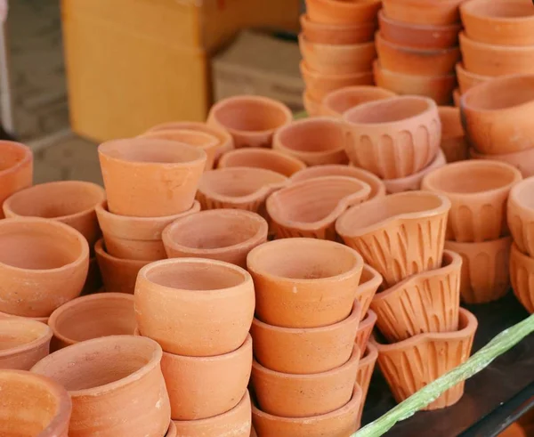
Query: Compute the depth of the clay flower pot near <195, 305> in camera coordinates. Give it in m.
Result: about 1.040 m
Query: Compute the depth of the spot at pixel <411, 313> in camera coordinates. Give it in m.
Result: about 1.284 m
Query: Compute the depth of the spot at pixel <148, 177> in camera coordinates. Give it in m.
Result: about 1.199 m
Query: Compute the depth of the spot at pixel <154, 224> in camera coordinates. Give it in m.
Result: about 1.228 m
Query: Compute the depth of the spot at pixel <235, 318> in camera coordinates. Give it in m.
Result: about 1.060 m
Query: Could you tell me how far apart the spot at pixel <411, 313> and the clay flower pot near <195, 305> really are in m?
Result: about 0.321 m
